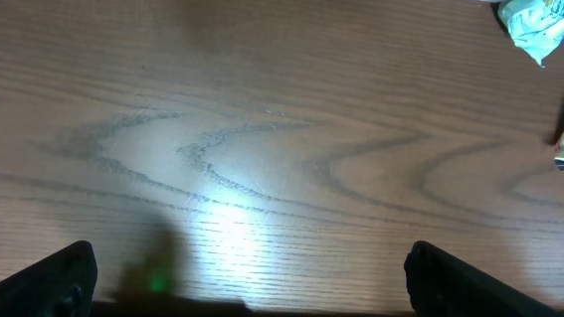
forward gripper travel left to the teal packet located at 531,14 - 19.7 cm.
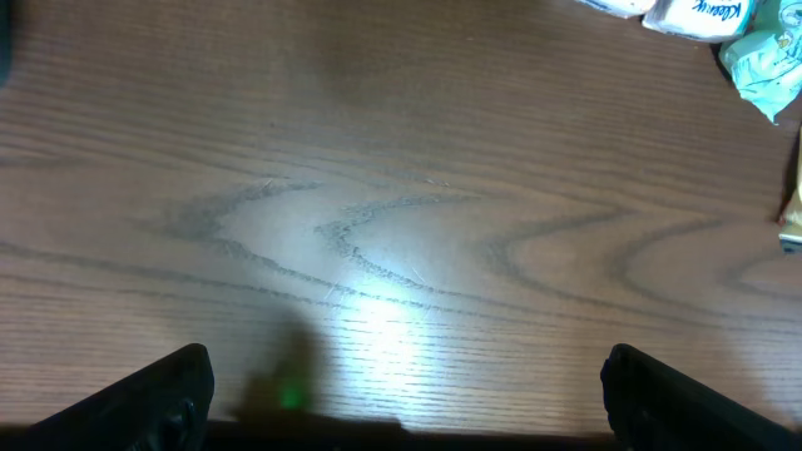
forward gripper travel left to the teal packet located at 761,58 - 19.6 cm.
